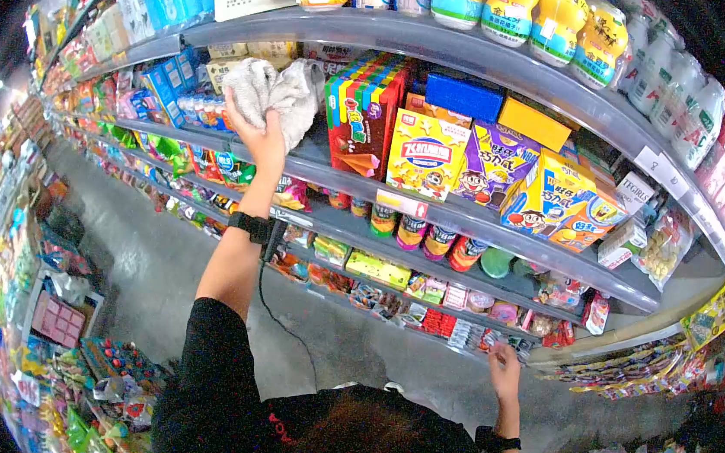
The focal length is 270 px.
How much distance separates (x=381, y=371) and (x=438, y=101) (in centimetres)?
119.5

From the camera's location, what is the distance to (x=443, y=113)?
364 millimetres

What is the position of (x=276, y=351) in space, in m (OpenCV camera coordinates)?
(-0.454, 0.661, 1.246)

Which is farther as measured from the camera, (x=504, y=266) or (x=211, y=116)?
(x=504, y=266)

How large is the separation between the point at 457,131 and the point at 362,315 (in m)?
0.994

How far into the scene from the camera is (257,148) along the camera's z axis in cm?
34.2

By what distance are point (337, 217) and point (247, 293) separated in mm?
422

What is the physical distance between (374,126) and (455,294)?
73.5 centimetres

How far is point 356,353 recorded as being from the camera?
1.189 m

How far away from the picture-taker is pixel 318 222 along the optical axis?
72.7 cm

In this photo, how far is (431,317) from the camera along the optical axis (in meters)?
1.050

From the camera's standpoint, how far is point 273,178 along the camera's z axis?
1.202ft

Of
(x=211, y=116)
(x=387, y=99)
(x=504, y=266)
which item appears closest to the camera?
(x=387, y=99)

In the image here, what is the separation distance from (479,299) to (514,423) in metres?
0.578

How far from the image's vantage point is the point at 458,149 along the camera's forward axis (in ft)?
1.140

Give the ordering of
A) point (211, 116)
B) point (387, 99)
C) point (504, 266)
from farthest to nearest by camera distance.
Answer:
point (504, 266) > point (211, 116) > point (387, 99)

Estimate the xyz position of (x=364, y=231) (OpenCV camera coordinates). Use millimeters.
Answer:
(6, 12, 710)

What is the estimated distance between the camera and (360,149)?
16.41 inches

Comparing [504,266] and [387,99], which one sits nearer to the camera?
[387,99]

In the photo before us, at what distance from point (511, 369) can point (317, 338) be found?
3.409ft

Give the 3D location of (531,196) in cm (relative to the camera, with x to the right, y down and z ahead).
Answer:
(25.8, -4.8, 34.5)

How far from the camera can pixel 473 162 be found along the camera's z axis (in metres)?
0.383
